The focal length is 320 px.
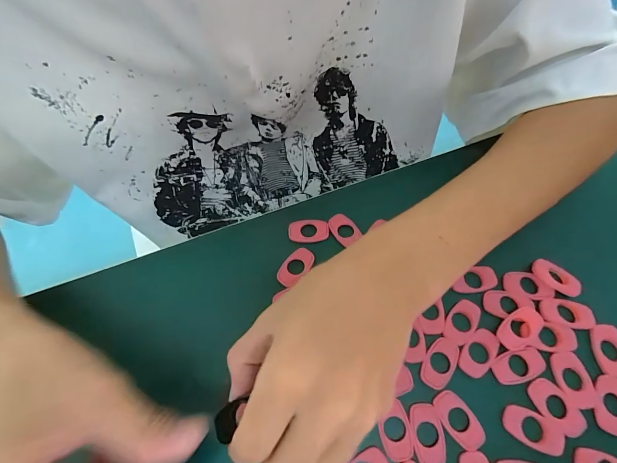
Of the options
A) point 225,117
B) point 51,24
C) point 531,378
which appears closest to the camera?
point 51,24

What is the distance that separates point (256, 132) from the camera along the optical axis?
0.956ft

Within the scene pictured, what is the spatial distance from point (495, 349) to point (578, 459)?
0.221 feet

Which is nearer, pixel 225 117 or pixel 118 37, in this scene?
pixel 118 37

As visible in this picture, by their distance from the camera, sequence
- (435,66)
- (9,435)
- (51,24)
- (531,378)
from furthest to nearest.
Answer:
(435,66), (531,378), (51,24), (9,435)

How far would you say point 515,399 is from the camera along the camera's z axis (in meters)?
0.199

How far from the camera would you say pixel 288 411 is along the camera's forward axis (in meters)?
0.127

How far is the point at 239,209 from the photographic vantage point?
1.123ft

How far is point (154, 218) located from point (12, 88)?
141 mm

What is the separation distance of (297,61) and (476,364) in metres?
0.239

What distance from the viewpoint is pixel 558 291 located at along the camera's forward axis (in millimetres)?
224

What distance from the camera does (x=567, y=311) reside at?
218 millimetres

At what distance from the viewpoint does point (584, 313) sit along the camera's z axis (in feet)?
0.699

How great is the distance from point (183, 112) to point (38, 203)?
167mm

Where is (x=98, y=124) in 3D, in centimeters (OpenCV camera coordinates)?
(-14.9, -7.6, 22.7)

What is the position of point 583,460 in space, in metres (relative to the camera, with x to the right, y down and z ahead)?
(0.157, 0.130, 0.182)

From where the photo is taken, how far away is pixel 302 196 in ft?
1.154

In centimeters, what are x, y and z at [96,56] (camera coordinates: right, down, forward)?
(-13.1, -10.8, 19.7)

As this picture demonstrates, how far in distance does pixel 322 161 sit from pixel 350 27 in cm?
12.0

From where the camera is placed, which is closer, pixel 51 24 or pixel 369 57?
pixel 51 24

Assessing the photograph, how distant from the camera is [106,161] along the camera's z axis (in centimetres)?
25.2

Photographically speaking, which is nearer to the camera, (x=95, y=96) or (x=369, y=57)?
(x=95, y=96)

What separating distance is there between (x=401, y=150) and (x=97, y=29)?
232mm
